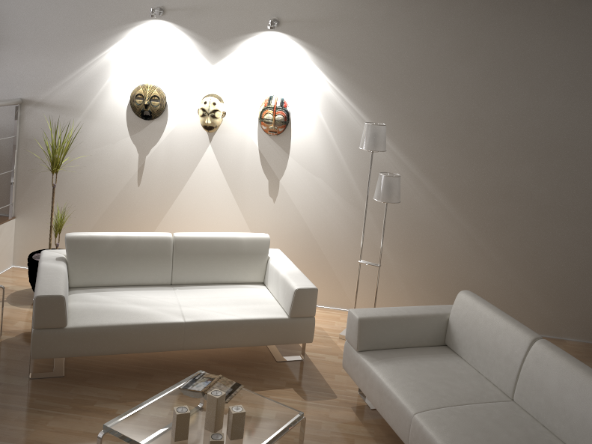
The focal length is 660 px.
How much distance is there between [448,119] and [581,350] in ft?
6.99

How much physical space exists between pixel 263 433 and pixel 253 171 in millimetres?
2596

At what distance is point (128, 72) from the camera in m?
5.48

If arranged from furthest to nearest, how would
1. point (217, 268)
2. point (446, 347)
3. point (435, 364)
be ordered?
point (217, 268), point (446, 347), point (435, 364)

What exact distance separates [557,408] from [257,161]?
10.1ft

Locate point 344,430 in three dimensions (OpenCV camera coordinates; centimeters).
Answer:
(28, 118, 398)

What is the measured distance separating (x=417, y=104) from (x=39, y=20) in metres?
3.28

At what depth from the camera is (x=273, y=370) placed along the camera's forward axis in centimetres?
461

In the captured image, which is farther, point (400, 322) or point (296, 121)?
point (296, 121)

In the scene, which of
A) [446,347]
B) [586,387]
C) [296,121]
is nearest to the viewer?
[586,387]

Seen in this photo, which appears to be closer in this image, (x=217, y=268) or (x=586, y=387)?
(x=586, y=387)

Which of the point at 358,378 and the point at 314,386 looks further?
the point at 314,386

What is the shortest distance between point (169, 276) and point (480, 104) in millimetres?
2775

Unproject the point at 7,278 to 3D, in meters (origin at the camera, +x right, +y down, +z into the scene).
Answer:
(-2.42, 0.46, 5.72)

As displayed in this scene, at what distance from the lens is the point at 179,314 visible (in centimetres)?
434

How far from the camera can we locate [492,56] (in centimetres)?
512

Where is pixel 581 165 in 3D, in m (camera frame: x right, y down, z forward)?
(2.31, -0.45, 5.25)

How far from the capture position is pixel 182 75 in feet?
17.8

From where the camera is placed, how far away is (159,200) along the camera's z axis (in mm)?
5714

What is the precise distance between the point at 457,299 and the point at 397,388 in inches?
32.9

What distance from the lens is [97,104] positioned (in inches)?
219

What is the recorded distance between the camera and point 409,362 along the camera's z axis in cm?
397

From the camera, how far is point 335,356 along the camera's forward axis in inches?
193
